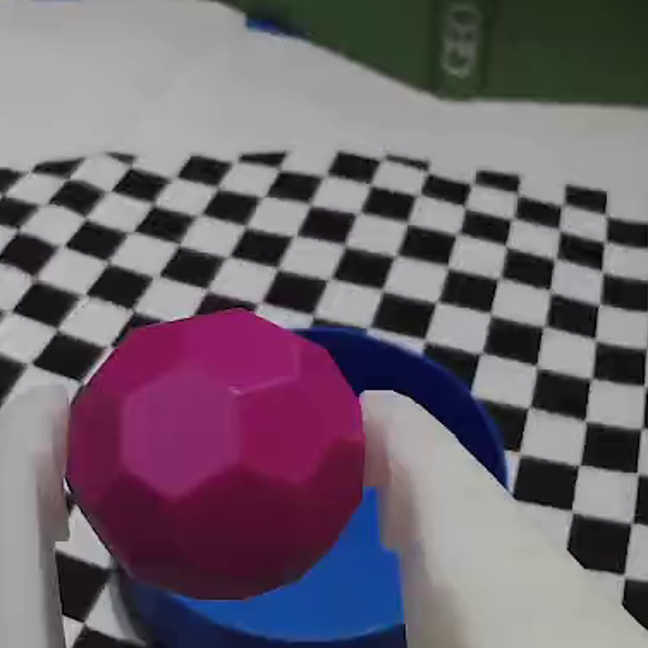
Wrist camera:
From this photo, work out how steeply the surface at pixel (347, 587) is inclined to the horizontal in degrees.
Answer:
1
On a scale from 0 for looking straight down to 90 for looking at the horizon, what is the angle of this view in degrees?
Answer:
47
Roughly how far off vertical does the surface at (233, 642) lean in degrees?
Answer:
3
